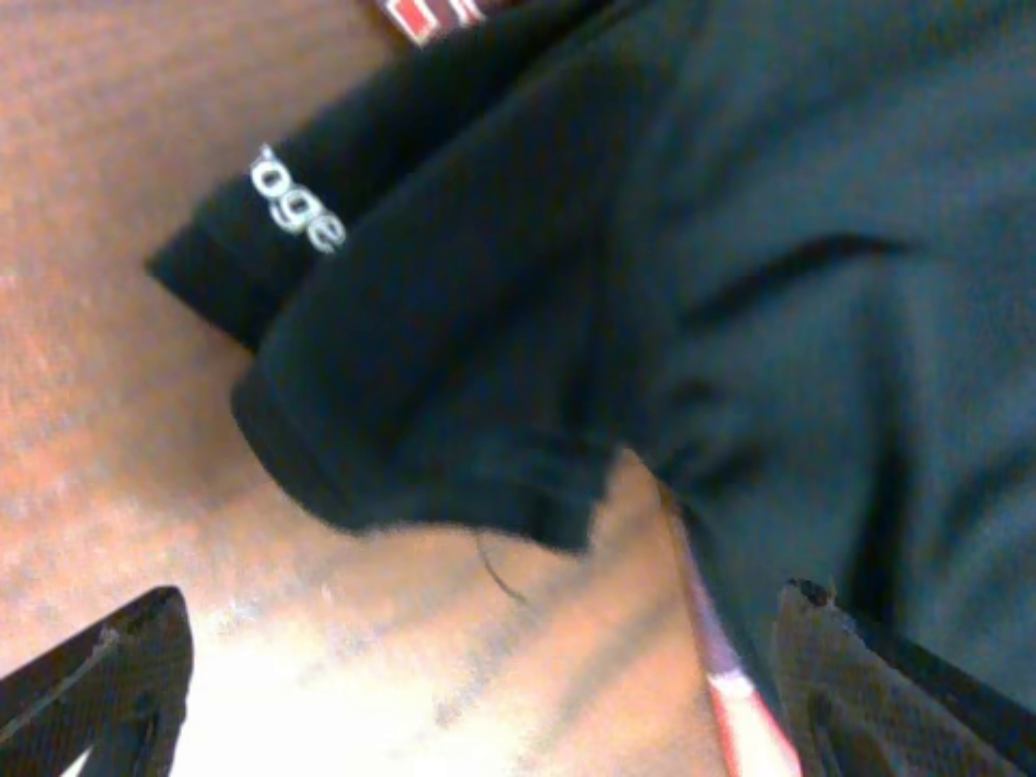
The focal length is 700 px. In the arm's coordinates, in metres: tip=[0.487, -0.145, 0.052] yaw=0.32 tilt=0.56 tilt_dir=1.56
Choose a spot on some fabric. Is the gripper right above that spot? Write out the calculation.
Fabric: pixel (758, 236)
Spot straight below the gripper: (421, 567)
Error right in the picture: about 0.076 m
Error up in the picture: about 0.077 m
Picture right, in the arm's axes = (cos(yaw), sin(yaw)) = (cos(0.32), sin(0.32)) = (0.949, 0.315)
Picture up, in the arm's axes = (-sin(yaw), cos(yaw)) = (-0.315, 0.949)
Move = error right * picture right + error up * picture up = 0.076 * (0.949, 0.315) + 0.077 * (-0.315, 0.949) = (0.048, 0.097) m
Goal = tip + move = (0.487, -0.145) + (0.048, 0.097) = (0.535, -0.048) m
Distance to move = sqrt(0.048^2 + 0.097^2) = 0.108 m
Lined up (within 0.02 m)? 0.108 >= 0.02, so no
